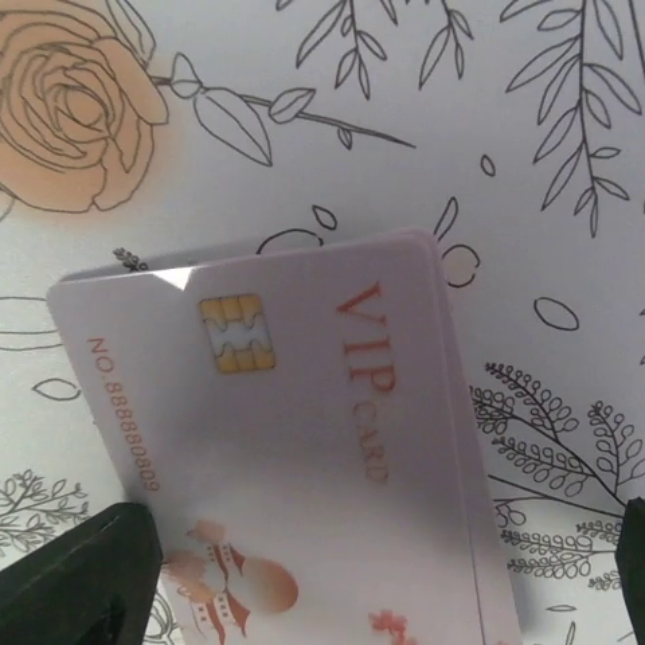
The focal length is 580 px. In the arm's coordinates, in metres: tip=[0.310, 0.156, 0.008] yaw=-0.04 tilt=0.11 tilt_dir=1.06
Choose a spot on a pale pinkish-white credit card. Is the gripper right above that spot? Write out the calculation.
Pale pinkish-white credit card: pixel (270, 366)
Spot straight below the gripper: (393, 532)
Offset right in the picture: about -0.017 m
Offset up in the picture: about 0.031 m
Picture right, in the arm's axes = (cos(yaw), sin(yaw)) = (cos(-0.04), sin(-0.04)) = (0.999, -0.040)
Picture up, in the arm's axes = (-sin(yaw), cos(yaw)) = (0.040, 0.999)
Move = offset right * picture right + offset up * picture up = -0.017 * (0.999, -0.040) + 0.031 * (0.040, 0.999) = (-0.016, 0.032) m
Target = tip + move = (0.310, 0.156) + (-0.016, 0.032) = (0.294, 0.188) m
Distance to move = sqrt((-0.016)^2 + 0.032^2) = 0.036 m
Lined up (within 0.02 m)? 0.036 >= 0.02, so no
